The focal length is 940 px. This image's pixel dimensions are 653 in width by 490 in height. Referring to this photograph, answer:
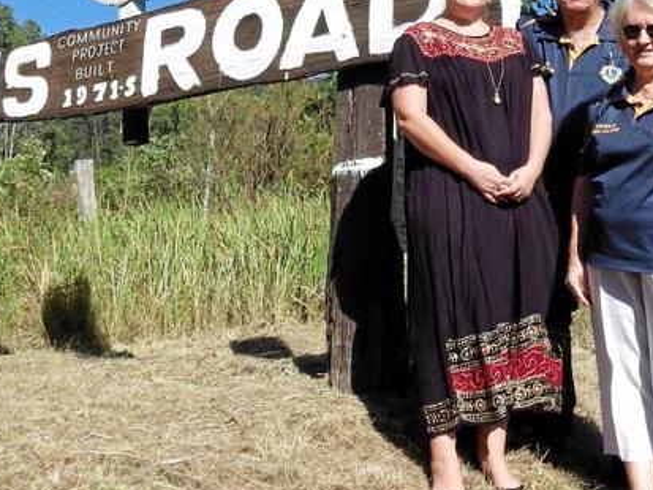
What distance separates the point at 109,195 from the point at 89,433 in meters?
4.99

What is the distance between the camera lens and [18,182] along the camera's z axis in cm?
876

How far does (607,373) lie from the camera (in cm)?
264

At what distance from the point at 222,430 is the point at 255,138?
6100mm

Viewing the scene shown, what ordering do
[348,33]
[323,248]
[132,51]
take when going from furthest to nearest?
1. [323,248]
2. [132,51]
3. [348,33]

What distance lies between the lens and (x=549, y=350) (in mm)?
2780

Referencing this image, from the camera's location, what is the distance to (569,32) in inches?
114

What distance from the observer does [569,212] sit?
2.91 meters

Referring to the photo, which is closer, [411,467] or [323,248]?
[411,467]

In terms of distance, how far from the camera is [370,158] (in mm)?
3433

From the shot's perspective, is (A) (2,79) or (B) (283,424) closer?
(B) (283,424)

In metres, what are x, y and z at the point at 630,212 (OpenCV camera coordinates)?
(0.79, -0.08, 2.45)

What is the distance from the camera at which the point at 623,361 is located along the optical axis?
2595 millimetres

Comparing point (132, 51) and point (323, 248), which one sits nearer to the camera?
point (132, 51)

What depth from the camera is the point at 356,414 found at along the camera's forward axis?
3245 mm

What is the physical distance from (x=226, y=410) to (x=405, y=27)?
4.84ft

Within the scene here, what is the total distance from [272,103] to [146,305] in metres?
3.85

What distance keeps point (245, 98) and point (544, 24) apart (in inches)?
261

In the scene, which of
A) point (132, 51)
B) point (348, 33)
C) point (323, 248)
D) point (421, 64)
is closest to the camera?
point (421, 64)

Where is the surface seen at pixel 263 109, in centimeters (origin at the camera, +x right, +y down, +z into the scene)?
(-63, -134, 925)

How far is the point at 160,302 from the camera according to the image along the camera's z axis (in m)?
5.86

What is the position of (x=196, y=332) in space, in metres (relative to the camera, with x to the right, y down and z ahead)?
(-0.79, 0.53, 5.75)

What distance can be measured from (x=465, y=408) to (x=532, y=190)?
26.0 inches
